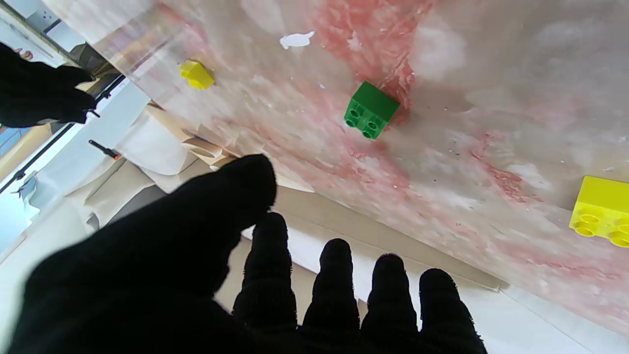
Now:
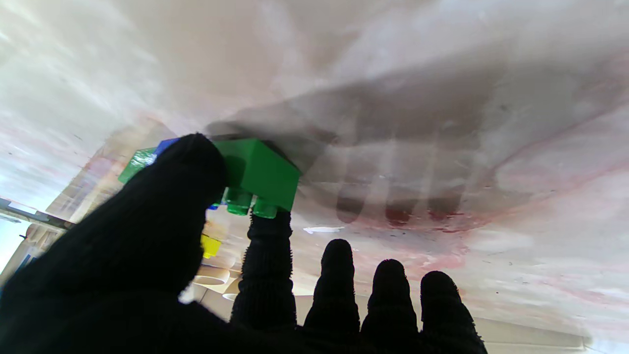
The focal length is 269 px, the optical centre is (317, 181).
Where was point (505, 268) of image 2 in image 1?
[442, 124]
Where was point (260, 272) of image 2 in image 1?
on the gripper
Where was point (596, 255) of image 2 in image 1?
[519, 89]
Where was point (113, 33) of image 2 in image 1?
out of view
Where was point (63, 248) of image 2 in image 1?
on the gripper
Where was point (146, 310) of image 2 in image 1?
on the gripper
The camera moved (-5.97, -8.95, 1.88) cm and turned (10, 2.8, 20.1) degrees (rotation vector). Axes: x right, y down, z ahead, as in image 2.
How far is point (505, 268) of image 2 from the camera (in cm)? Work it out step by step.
Match in image 1: (442, 124)
Lens distortion: small
Without the rotation = (442, 124) rotated by (-10, -2.8, -20.1) degrees = (405, 137)
Parallax in y = 137 - 268 = -131 px
Pixels from centre = 137 - 181 = -44 px
Depth = (focal length * move down - pixels from centre * move ahead) / parallax = (269 * (-8.95) - (-44) * 1.88) / (-131) = (-2407.55 - (-82.72)) / (-131) = -2324.83 / (-131) = 17.7 cm
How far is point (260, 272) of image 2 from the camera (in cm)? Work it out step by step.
Match in image 1: it moves with the camera, so can't triangulate
Estimated depth: about 12.0 cm
